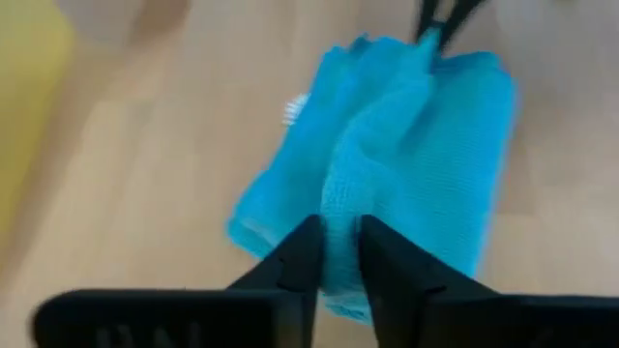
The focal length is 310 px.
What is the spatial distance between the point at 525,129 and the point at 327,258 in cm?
15.1

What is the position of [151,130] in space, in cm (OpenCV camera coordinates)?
(-10.7, -3.1, 20.8)

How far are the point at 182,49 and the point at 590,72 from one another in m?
0.271

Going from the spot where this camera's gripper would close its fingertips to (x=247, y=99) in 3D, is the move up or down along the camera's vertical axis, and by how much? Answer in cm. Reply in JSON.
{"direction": "up", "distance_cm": 7.1}

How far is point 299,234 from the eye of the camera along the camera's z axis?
86 mm

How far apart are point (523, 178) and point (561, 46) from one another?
0.324 ft

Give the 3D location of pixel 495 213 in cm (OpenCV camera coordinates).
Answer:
(9.2, 1.8, 15.7)

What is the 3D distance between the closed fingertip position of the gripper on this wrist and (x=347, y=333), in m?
0.063

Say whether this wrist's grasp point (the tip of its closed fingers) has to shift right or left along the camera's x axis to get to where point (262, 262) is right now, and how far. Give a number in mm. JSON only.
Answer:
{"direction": "left", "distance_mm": 21}

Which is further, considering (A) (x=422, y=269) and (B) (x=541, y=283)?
(B) (x=541, y=283)

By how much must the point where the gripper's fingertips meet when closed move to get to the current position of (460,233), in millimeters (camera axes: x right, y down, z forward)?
(45, 2, 6)

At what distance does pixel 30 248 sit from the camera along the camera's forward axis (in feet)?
0.602

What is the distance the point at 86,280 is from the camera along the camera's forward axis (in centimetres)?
17.0

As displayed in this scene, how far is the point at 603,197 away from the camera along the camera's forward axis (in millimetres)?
153

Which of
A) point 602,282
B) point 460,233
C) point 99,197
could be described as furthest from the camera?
point 99,197

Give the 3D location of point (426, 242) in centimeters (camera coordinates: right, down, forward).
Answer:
(4.1, 2.3, 11.2)

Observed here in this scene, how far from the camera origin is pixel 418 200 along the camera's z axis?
0.388 ft

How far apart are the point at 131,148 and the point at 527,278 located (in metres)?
0.236

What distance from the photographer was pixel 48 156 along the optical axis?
211 mm

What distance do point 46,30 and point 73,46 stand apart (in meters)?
0.020

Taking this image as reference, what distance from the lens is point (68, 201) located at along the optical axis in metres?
0.194

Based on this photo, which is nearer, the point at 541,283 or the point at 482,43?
the point at 541,283

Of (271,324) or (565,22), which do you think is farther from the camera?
(565,22)

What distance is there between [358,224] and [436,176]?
0.143 ft

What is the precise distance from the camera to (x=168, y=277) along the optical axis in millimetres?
165

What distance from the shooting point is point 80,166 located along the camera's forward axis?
20.4 cm

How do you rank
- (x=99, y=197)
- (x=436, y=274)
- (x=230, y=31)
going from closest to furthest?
1. (x=436, y=274)
2. (x=99, y=197)
3. (x=230, y=31)
